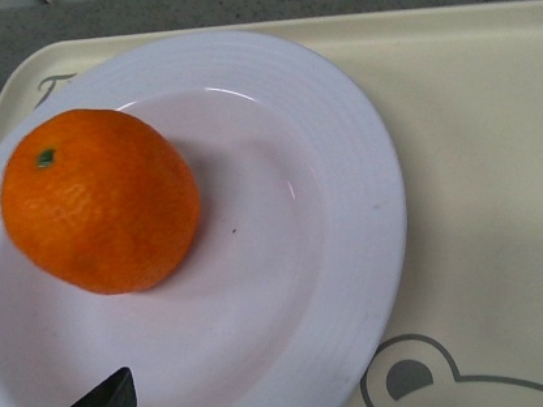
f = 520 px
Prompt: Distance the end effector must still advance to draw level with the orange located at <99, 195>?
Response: 9.4 centimetres.

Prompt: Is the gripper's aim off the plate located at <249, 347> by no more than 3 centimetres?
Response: No.

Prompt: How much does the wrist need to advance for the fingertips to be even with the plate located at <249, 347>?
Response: 8.1 centimetres.

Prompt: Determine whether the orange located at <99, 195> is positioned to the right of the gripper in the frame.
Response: No.

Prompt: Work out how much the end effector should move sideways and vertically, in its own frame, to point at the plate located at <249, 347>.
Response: Left by 2.6 centimetres; down by 5.7 centimetres.

